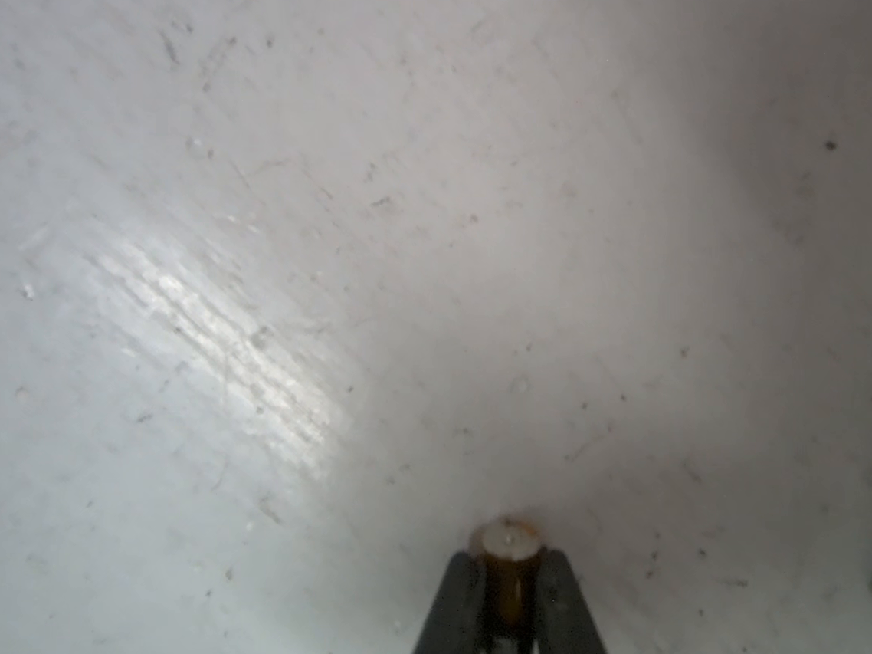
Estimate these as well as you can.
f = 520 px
the battery at pixel (507, 545) offset above or below gripper aim (wrist camera):
8 millimeters up.
